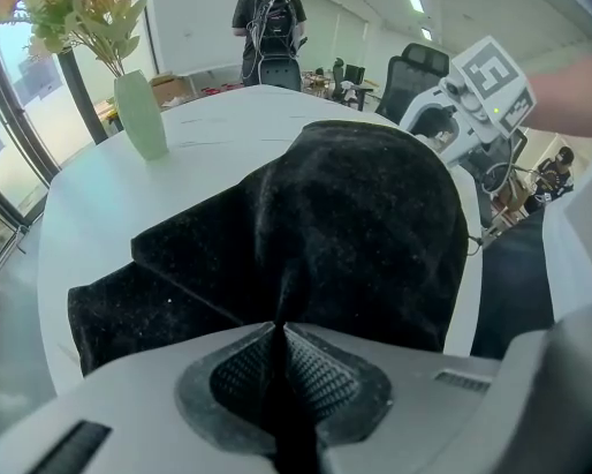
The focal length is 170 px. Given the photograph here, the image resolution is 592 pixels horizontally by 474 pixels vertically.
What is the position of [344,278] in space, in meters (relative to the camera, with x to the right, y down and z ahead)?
(0.034, 0.028, 0.116)

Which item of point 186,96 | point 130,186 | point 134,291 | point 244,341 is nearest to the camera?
point 244,341

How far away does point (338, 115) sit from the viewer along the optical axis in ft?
1.141

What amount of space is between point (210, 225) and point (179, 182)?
0.329 feet

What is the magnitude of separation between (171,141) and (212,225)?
23.6 centimetres

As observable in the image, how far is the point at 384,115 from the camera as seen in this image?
44.10 inches

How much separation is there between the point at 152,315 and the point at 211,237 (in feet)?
0.254

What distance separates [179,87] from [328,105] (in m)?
2.047

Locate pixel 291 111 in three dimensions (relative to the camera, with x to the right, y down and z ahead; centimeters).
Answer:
(-0.4, -27.6, 33.4)

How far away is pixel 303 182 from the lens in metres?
0.122

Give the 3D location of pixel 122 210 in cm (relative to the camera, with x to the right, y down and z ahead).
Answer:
(-19.6, -3.1, 14.3)

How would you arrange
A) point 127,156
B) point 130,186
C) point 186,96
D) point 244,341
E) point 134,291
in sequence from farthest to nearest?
point 186,96 → point 127,156 → point 130,186 → point 134,291 → point 244,341

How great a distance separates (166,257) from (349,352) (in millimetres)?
140

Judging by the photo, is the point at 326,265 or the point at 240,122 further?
the point at 240,122

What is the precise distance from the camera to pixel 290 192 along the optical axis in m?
0.122

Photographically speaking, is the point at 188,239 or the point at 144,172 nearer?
the point at 188,239

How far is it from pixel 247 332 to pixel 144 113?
280 millimetres

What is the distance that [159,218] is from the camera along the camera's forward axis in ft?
0.472

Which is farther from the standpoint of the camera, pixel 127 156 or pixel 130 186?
pixel 127 156

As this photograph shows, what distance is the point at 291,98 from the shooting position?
39.9cm

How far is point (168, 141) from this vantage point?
0.760ft

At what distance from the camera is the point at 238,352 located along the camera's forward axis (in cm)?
6.9

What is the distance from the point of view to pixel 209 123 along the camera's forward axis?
0.272 meters
